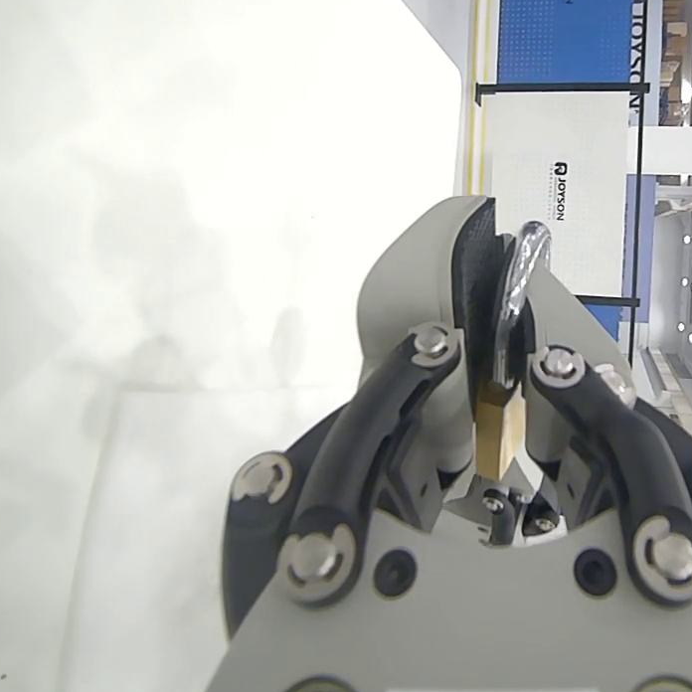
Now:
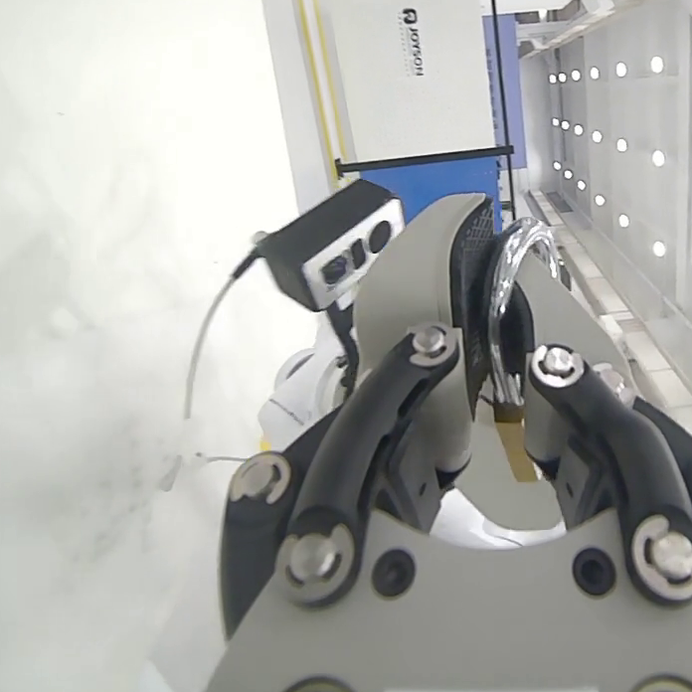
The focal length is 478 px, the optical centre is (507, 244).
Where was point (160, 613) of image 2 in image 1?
hidden
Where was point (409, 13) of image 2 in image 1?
[560, 166]
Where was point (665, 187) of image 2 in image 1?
out of view
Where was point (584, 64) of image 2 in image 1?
out of view
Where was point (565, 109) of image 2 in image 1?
out of view
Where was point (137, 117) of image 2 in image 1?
[349, 228]
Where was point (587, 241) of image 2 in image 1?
out of view
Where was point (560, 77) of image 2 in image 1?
out of view
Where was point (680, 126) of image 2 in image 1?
out of view
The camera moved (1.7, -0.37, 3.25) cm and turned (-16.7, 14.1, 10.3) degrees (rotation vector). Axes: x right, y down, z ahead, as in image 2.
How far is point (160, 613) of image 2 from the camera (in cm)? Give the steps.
In image 1: hidden, so can't triangulate
Estimated depth ≈ 32.0 cm
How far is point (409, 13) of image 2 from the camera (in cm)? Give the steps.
In image 1: (560, 166)
Lens distortion: small
Corrected for the turn = (560, 166) rotated by (16.7, -14.1, -10.3) degrees = (411, 12)
Disparity in x = 411 - 409 = 2 px, too small to triangulate
Estimated depth ≈ 294.5 cm
